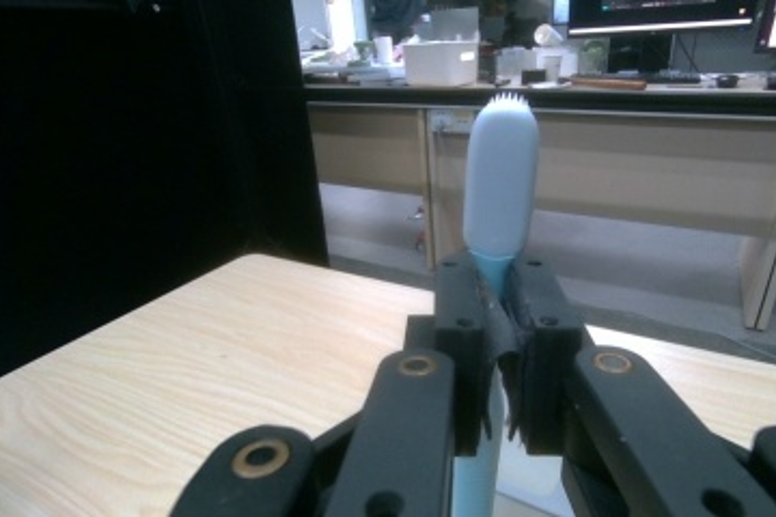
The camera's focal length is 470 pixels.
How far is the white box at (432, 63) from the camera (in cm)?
160.2
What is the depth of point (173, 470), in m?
0.355
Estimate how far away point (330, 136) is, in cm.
186.0
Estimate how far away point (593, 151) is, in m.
1.465
